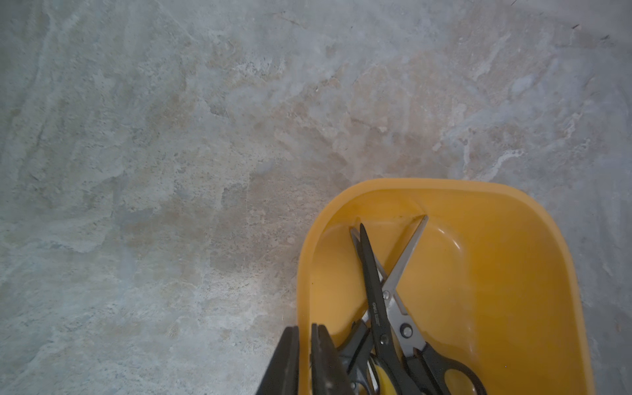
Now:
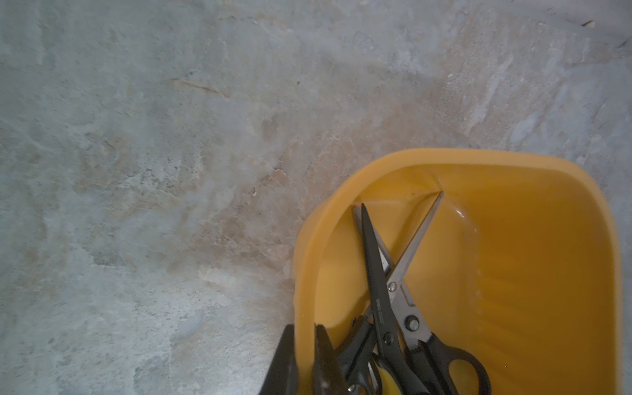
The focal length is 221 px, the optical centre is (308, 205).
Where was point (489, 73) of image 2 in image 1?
[492, 42]
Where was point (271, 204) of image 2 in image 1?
[326, 101]
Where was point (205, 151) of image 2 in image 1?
[286, 59]
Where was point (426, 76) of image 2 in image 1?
[442, 37]
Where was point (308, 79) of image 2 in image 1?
[358, 27]
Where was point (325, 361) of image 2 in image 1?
on the gripper
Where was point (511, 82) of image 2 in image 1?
[510, 50]
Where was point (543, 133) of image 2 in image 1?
[540, 90]
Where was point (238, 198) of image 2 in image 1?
[304, 93]
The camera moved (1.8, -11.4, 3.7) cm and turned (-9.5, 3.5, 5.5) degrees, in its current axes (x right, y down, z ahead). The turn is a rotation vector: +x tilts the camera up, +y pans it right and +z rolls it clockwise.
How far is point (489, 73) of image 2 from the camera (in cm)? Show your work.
Same point in image 1: (492, 42)
Lens distortion: small, but non-square pixels can throw off triangulation
Estimated depth ~ 16.9 cm
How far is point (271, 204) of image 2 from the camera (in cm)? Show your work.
Same point in image 1: (326, 101)
Lens distortion: small, but non-square pixels can throw off triangulation
Estimated depth ~ 13.7 cm
